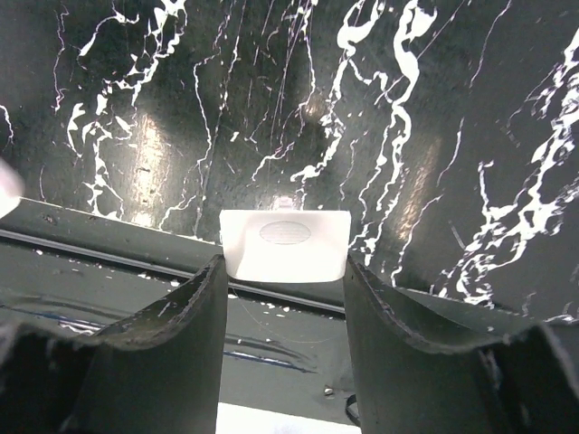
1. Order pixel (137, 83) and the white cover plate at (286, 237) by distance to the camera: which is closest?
white cover plate at (286, 237)
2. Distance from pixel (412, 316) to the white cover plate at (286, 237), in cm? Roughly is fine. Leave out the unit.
6
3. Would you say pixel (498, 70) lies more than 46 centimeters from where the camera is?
no
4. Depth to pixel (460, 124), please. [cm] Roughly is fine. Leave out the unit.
27
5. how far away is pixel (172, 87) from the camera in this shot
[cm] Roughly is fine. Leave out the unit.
26
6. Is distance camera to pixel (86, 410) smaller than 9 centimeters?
yes
